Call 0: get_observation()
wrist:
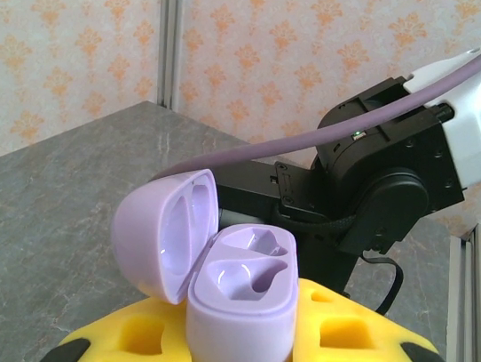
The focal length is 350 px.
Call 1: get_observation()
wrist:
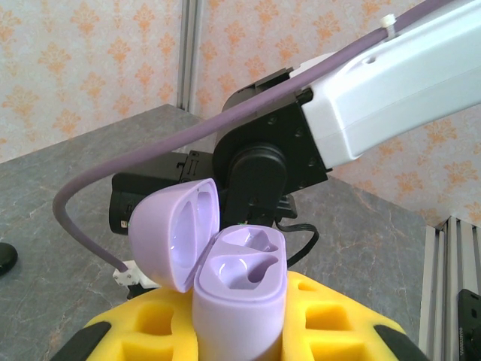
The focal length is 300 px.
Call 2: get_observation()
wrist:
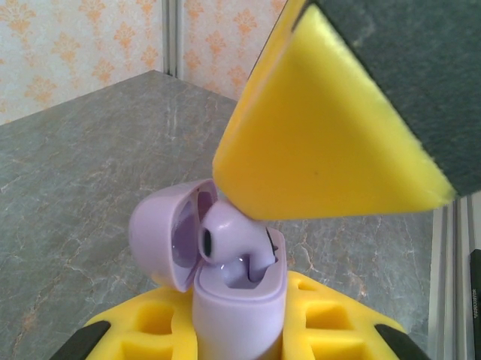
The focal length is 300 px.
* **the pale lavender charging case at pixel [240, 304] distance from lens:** 55 mm.
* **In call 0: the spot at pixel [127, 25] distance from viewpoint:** 697 mm.
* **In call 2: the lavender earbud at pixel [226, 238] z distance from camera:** 63 mm.
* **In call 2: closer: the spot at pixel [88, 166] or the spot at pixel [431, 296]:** The spot at pixel [431, 296].
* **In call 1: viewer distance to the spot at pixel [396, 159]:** 637 mm.
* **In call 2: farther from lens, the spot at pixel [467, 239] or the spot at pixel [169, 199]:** The spot at pixel [467, 239].
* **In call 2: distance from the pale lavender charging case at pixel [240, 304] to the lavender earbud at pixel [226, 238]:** 13 mm.
